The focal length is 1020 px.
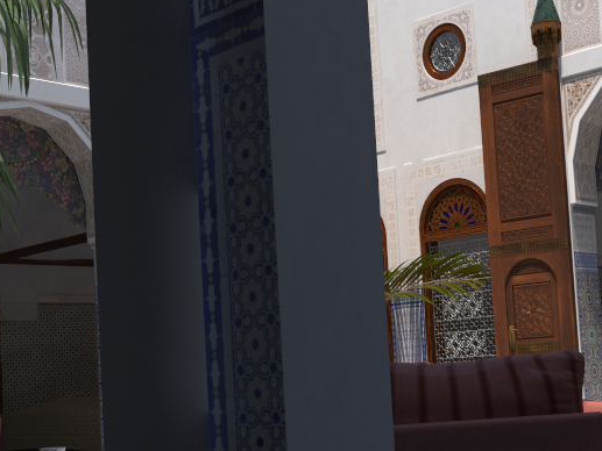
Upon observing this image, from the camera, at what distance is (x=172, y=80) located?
1322 millimetres

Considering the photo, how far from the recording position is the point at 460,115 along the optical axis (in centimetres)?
693

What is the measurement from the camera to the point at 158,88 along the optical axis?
1.30 metres

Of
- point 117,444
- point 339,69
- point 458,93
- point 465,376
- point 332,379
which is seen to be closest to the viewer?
point 332,379

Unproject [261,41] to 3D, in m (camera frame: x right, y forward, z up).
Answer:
(-0.05, 1.25, 0.22)

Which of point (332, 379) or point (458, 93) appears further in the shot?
point (458, 93)

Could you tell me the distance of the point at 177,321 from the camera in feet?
4.17

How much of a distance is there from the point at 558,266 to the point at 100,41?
5270 mm

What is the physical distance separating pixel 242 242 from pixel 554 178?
5268mm

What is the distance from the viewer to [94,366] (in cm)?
961

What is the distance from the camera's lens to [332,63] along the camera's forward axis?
1.07 meters

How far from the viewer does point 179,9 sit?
1346 mm

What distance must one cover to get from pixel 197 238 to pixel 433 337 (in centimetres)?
586

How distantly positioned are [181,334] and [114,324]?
3.7 inches

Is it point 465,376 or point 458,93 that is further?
point 458,93

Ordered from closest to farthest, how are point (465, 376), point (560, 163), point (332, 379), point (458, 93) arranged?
point (332, 379)
point (465, 376)
point (560, 163)
point (458, 93)

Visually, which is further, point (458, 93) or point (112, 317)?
point (458, 93)

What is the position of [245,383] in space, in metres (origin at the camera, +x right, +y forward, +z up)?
(-0.07, 1.23, -0.19)

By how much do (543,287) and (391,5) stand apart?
2470 mm

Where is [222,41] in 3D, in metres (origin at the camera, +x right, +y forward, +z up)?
(-0.09, 1.30, 0.23)

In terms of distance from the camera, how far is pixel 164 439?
1.23 meters

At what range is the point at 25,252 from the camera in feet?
27.7

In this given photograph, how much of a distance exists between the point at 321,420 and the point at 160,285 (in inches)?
13.9
